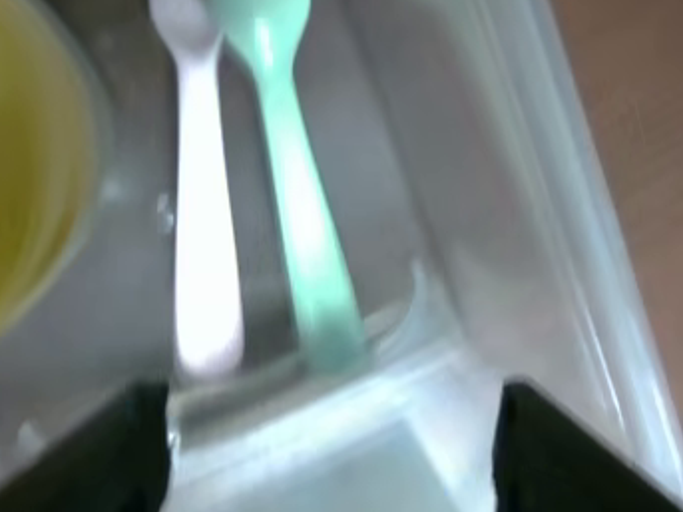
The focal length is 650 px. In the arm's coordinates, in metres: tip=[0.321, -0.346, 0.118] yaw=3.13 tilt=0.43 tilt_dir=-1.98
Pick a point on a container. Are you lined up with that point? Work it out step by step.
Container: pixel (451, 142)
Spot straight below the gripper: (253, 261)
Gap right in the image: about 0.070 m
Gap up in the image: about 0.042 m
Image right, in the arm's axes = (cos(yaw), sin(yaw)) = (cos(3.13), sin(3.13)) = (-1.000, 0.012)
Image up, in the arm's axes = (-sin(yaw), cos(yaw)) = (-0.012, -1.000)
Move = gap right * image right + gap up * image up = 0.070 * (-1.000, 0.012) + 0.042 * (-0.012, -1.000) = (-0.071, -0.041) m
Target = tip + move = (0.321, -0.346) + (-0.071, -0.041) = (0.250, -0.387) m
Length of the move = sqrt((-0.071)^2 + (-0.041)^2) = 0.082 m
Lined up (within 0.02 m)? 0.082 >= 0.02, so no
